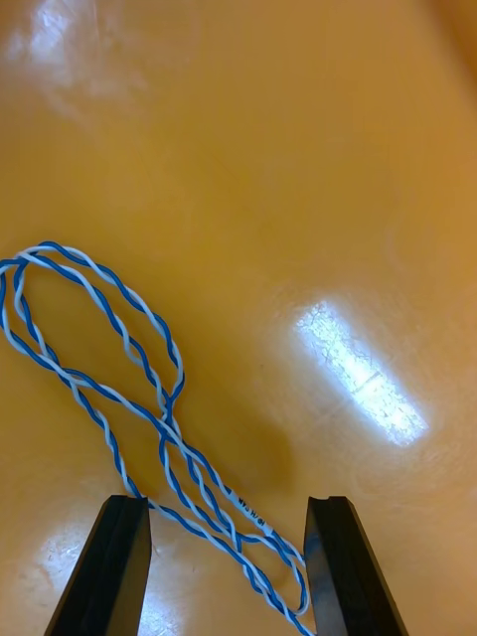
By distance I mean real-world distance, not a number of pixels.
The point at (446,601) lies at a distance from the point at (258,412) of about 10.3 centimetres.
Of the point at (446,601) and the point at (387,351), the more distant from the viewpoint is the point at (446,601).
The point at (445,612) is at a depth of 13.7 centimetres.
